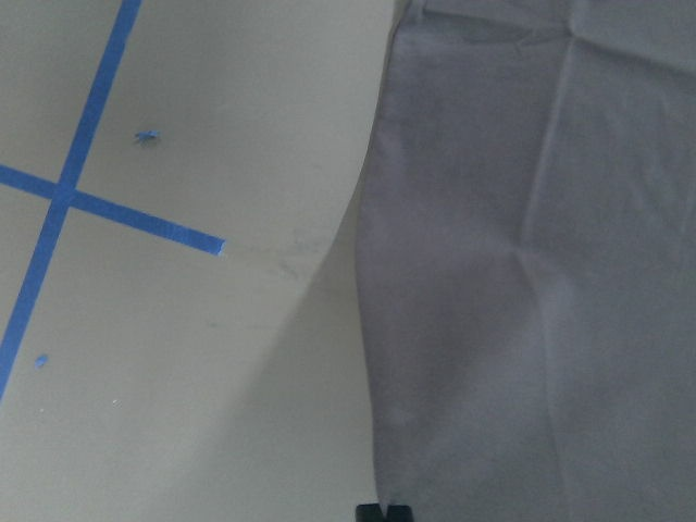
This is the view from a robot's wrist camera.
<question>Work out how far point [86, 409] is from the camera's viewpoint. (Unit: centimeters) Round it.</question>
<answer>around 29 centimeters</answer>
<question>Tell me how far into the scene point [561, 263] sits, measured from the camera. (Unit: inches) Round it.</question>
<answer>around 12 inches</answer>
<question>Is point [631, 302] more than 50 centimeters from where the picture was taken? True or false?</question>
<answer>false</answer>
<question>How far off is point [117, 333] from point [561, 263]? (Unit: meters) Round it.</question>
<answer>around 0.27 meters</answer>
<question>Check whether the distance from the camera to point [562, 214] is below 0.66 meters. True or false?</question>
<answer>true</answer>
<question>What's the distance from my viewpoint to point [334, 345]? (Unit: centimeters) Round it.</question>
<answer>around 30 centimeters</answer>
